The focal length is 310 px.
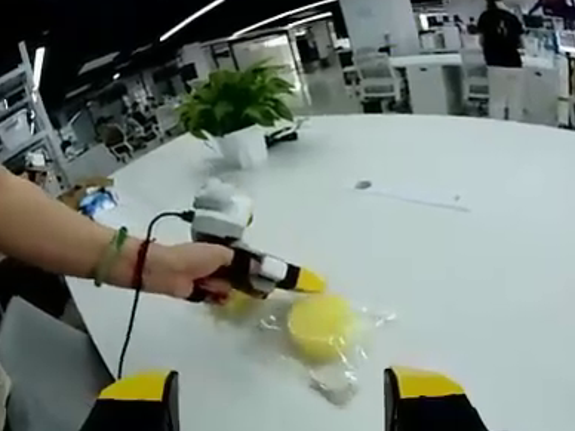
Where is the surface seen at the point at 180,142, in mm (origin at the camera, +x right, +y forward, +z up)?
(-679, 1878, 470)

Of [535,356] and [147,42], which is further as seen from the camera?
[147,42]

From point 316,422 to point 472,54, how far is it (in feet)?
10.920

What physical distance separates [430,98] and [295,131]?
2.388 m

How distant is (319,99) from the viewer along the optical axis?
5.079m

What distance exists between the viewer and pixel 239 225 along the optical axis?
36.5cm

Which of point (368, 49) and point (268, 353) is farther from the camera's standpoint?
point (368, 49)

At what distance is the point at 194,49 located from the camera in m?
5.372

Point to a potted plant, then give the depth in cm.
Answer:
[237,107], 87.0 cm

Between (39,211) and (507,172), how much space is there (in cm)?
81.2

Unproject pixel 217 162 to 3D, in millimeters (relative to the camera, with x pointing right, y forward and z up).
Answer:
(-270, 1176, 208)

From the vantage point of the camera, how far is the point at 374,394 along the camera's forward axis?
0.274 metres

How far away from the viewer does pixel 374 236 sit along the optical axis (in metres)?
0.511

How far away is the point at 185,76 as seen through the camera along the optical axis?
216.85 inches

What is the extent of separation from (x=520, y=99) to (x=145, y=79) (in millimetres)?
5996

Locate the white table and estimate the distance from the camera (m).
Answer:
(517, 271), 0.343 m

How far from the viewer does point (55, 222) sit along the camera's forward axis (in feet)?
0.848

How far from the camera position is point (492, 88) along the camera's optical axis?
221.4cm

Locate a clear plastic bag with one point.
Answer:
[343,366]

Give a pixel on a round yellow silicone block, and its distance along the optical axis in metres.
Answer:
(319, 323), 0.333 metres

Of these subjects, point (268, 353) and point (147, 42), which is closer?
point (268, 353)
